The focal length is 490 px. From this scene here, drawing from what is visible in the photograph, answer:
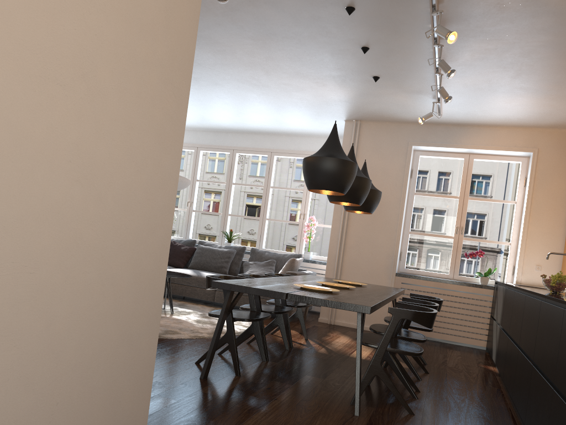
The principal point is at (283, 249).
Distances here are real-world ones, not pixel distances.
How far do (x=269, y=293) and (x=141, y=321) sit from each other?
1.63m

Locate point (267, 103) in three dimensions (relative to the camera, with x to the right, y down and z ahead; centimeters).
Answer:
(-21, -190, 637)

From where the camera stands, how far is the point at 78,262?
129 centimetres

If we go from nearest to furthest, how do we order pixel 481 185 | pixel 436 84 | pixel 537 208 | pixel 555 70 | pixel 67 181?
pixel 67 181 < pixel 555 70 < pixel 436 84 < pixel 537 208 < pixel 481 185

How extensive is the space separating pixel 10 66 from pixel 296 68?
4304 mm

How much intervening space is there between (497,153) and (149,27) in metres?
5.70

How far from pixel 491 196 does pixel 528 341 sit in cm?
5445

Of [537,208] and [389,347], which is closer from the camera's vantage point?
[389,347]

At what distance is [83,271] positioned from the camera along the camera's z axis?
51.6 inches

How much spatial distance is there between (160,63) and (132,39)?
0.14 m

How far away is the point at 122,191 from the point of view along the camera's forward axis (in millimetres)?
1423

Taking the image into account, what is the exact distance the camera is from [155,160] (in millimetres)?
1558

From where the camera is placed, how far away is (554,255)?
19.2 ft

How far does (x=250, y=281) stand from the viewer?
368 cm

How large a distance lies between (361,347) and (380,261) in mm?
3516

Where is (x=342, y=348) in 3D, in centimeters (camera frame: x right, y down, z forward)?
(62, 103, 507)

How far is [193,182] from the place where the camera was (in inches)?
334

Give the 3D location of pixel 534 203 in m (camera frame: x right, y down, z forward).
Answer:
(3.05, -0.56, 5.93)

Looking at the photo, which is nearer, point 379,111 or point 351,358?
point 351,358

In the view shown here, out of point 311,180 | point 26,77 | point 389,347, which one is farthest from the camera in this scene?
point 311,180

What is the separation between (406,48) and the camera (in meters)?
4.20

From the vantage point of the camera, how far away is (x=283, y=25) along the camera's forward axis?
13.3 ft

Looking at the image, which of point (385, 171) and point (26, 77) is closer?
point (26, 77)
